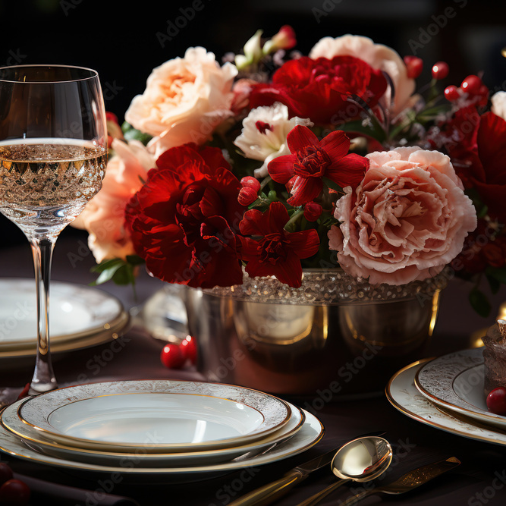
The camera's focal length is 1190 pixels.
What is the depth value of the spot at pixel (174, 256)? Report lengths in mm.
Approximately 886 mm
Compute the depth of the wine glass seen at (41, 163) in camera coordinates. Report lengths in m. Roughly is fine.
Approximately 0.87 m
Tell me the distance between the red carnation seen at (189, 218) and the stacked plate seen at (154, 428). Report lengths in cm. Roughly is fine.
Approximately 15 cm
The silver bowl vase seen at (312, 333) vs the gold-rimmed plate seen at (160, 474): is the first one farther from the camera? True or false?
True
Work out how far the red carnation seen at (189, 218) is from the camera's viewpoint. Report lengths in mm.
Approximately 872 mm
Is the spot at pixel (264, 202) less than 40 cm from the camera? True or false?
False
